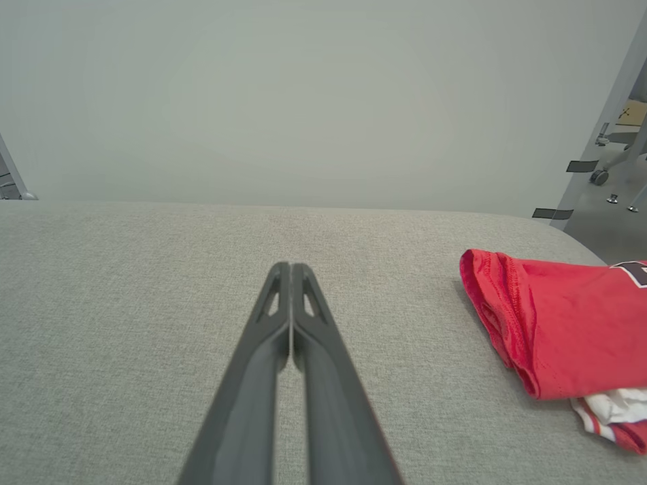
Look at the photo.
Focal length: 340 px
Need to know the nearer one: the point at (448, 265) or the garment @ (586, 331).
The garment @ (586, 331)
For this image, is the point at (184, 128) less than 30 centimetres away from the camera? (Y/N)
N
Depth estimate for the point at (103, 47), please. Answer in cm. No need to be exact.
Approx. 55 centimetres
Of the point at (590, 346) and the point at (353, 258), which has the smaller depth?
The point at (590, 346)
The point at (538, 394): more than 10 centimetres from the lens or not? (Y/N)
Y
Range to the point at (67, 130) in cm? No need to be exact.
Approx. 65 centimetres
